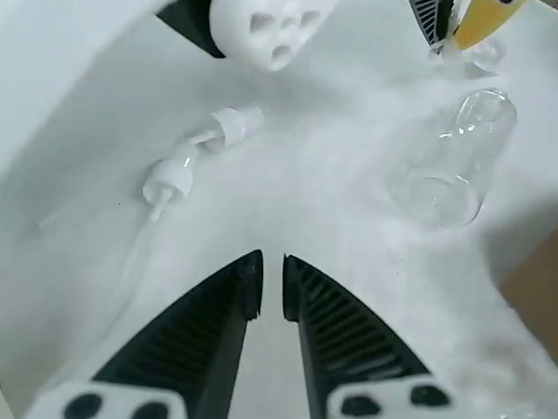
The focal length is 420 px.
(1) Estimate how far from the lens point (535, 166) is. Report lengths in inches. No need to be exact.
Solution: 11in
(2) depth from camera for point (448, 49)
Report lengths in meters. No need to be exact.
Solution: 0.24m
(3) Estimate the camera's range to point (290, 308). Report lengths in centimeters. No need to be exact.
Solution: 13cm
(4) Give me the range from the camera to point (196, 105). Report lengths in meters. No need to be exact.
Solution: 0.29m
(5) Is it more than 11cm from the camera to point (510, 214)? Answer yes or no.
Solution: Yes
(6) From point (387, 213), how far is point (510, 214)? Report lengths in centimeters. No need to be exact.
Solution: 8cm
